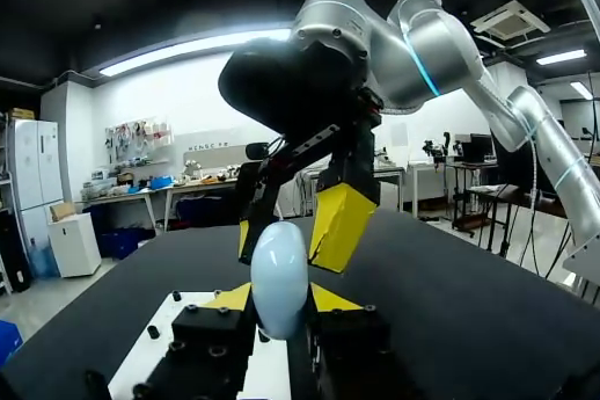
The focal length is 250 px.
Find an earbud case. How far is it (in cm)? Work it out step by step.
Location: (279, 273)
Opposite edges: (251, 281), (308, 281)
Apparent size = 308 - 251 = 57 px
Physical size ≈ 2.4 cm
Distance from the camera = focal length · physical size / apparent size = 250 · 2.4 / 57 = 10.5 cm
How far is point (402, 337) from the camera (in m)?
0.19
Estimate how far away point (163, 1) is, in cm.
211.7
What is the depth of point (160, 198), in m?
2.82
